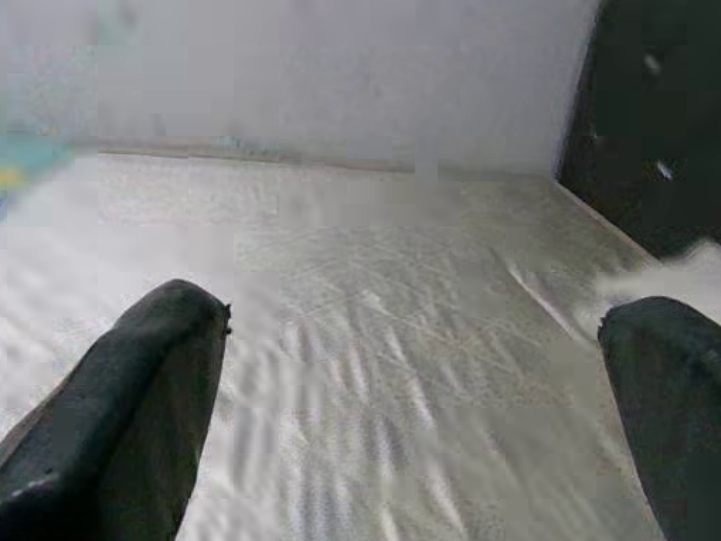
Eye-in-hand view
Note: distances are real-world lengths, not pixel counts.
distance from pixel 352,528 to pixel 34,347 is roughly 46 centimeters
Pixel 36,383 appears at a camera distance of 66 centimeters.
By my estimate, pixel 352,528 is 52 centimeters from the camera.
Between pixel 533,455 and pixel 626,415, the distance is 59 centimeters.
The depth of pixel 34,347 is 71 centimeters.
